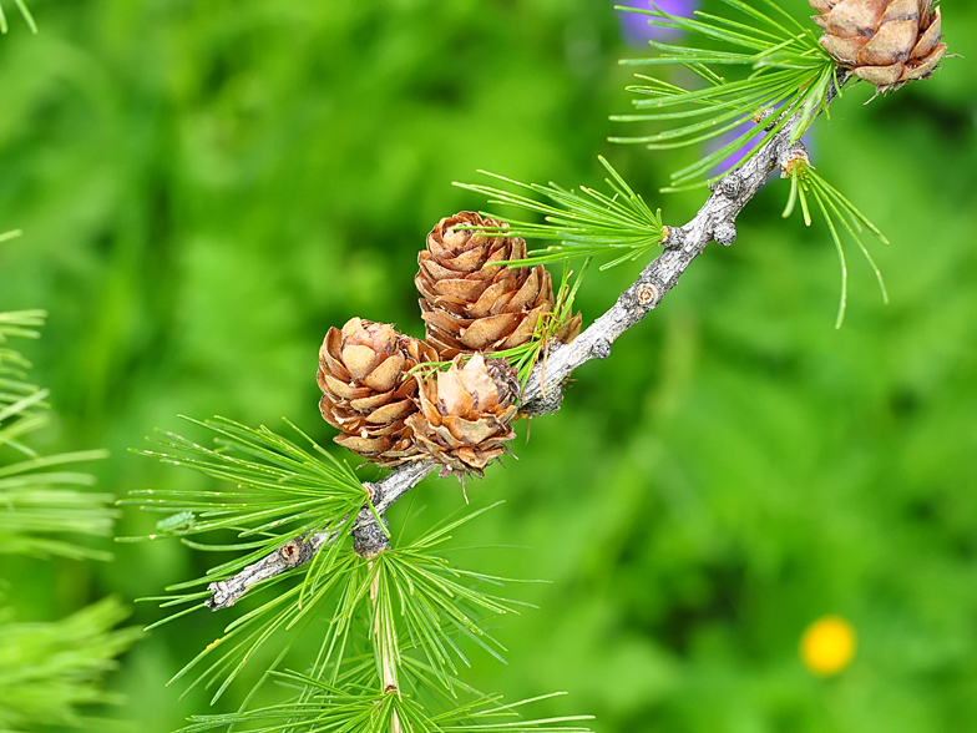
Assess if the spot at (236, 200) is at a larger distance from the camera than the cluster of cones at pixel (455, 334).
yes

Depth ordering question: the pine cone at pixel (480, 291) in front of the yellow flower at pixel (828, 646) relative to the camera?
yes

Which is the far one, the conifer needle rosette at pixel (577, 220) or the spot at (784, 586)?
the spot at (784, 586)

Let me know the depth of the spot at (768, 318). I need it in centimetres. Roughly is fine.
about 70 centimetres

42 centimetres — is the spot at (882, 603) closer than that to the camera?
no

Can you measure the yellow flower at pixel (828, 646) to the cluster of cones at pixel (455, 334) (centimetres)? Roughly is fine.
about 47 centimetres

